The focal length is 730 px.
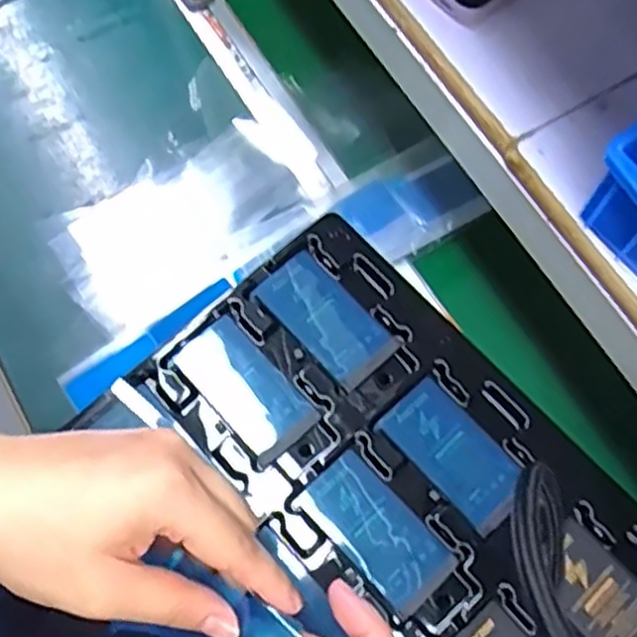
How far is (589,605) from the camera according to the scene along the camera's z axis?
37.5 cm

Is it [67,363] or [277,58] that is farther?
[277,58]

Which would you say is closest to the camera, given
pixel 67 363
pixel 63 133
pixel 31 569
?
pixel 31 569

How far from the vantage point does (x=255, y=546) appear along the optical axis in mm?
279

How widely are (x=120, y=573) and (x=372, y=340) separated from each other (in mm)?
205

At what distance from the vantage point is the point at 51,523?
255mm

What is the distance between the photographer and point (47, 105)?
2.179 feet

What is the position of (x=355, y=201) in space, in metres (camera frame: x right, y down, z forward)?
(0.031, -0.098, 0.621)

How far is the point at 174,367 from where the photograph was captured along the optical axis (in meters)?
0.414

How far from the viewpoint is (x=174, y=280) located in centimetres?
61.0

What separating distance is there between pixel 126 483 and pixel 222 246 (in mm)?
380

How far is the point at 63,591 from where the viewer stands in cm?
26.0

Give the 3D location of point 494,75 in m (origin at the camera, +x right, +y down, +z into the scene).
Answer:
(0.098, -0.135, 0.407)

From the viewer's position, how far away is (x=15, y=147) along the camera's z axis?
650 mm

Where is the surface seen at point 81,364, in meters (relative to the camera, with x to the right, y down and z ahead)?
(-0.188, 0.037, 0.585)

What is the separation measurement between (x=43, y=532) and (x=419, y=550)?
20.5cm

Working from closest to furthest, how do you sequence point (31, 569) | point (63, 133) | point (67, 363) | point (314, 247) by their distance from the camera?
point (31, 569), point (314, 247), point (67, 363), point (63, 133)

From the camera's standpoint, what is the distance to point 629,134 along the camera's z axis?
1.062 feet

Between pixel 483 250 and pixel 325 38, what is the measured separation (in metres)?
0.231

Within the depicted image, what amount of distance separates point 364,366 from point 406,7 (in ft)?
0.674

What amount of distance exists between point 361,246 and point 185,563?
220mm

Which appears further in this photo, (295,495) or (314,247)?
(314,247)

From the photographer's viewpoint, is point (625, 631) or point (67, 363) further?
point (67, 363)
